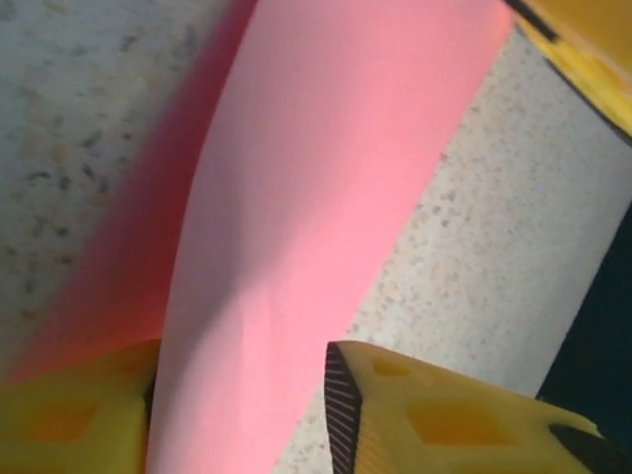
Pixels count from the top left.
### the move, not forward, that aims the claw at the pink paper located at (377, 29)? In centimeters, please. Answer in JSON. Count right and down as positive.
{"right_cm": 2.6, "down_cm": -4.9}

### Question for the scene: gripper goes 8.6 cm ahead in its facing direction — is the pink paper located at (377, 29) still beyond it? Answer in JSON.
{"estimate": false}

